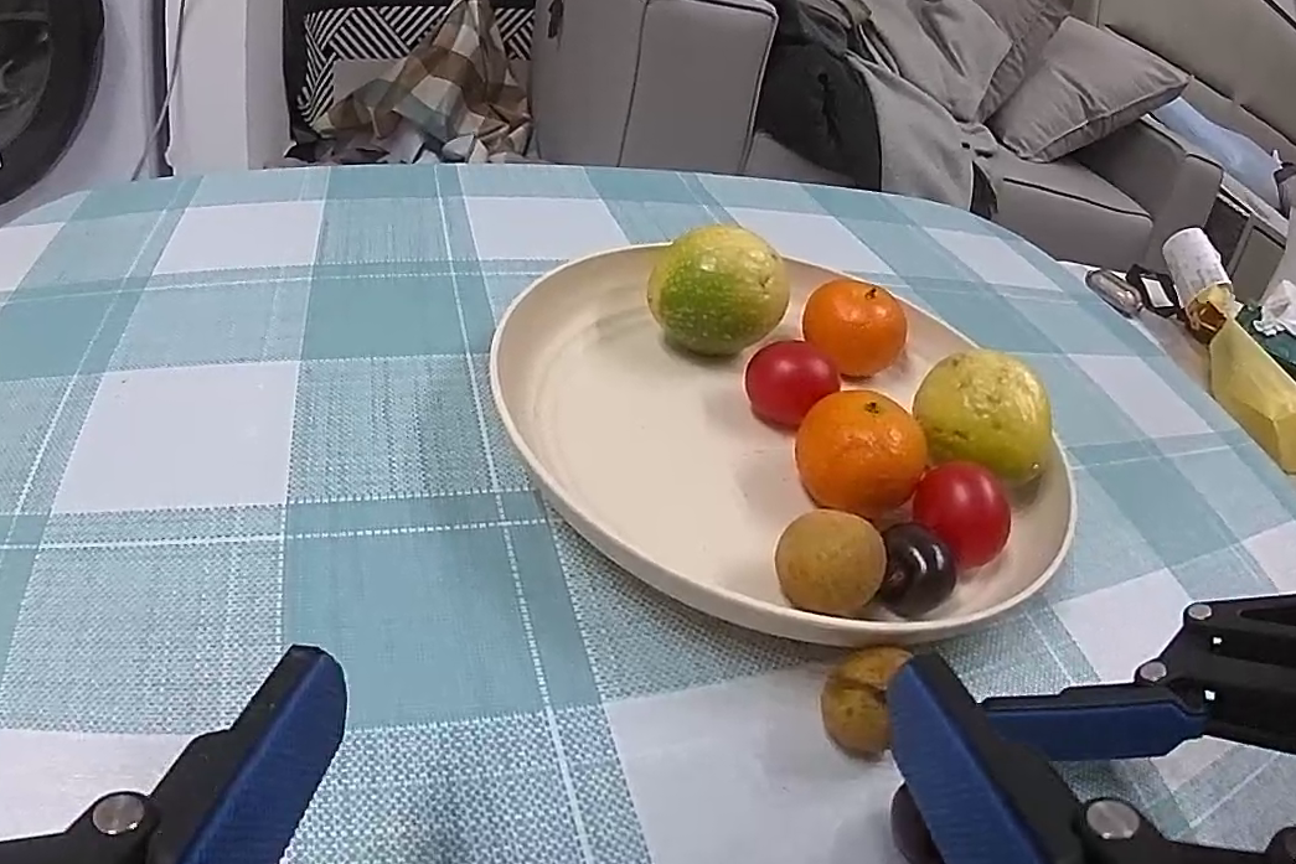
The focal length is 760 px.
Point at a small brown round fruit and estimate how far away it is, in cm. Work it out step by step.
Pixel: (830, 557)
Edge pixels: (775, 551), (885, 573)
Apparent size = √((885 − 775)² + (573 − 551)²) = 112 px
True size ≈ 2.8 cm
Depth = focal length × true size ÷ apparent size = 760 × 2.8 ÷ 112 = 19.0 cm
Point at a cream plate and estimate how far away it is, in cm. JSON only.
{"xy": [644, 439], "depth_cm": 24.1}
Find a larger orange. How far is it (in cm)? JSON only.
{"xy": [857, 445], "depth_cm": 20.8}
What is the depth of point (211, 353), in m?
0.248
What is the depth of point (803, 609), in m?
0.187
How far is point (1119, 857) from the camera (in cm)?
6.1
